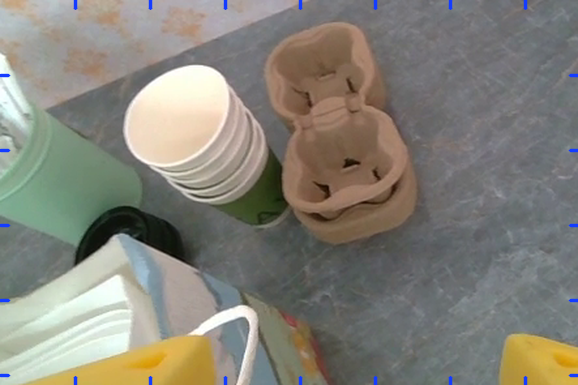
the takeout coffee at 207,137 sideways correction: 11.4 cm to the left.
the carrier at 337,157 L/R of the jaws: Left.
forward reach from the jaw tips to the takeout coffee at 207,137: 29.1 cm.
